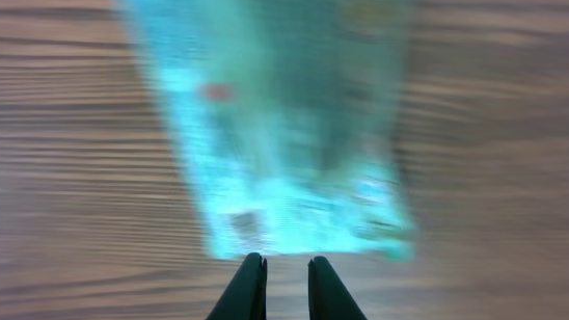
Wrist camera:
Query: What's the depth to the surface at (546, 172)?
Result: From the lens, the surface at (546, 172) is about 4.8 in away.
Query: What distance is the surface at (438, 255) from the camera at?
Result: From the viewpoint of this photo, the surface at (438, 255) is 5.9 in away.
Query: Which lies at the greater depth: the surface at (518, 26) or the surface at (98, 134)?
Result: Seen from the camera, of the surface at (518, 26) and the surface at (98, 134) the further one is the surface at (98, 134).
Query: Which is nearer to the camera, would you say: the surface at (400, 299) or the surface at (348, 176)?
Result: In the depth comparison of the surface at (400, 299) and the surface at (348, 176), the closer one is the surface at (348, 176).
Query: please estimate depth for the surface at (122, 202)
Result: From where the picture was taken, the surface at (122, 202) is about 6.2 in away.
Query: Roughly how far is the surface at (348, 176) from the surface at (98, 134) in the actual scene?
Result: Going straight from the surface at (348, 176) to the surface at (98, 134) covers 4.0 in.
